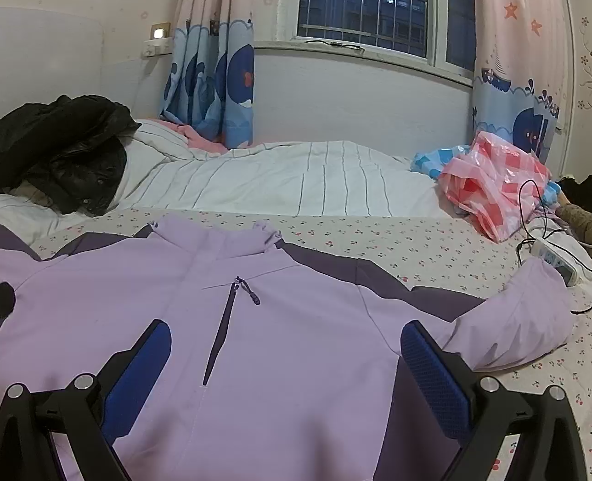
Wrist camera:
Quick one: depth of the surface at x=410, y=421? About 168 mm from the camera.
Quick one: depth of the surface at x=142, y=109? About 956 mm from the camera.
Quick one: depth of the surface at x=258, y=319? About 283 mm from the camera.
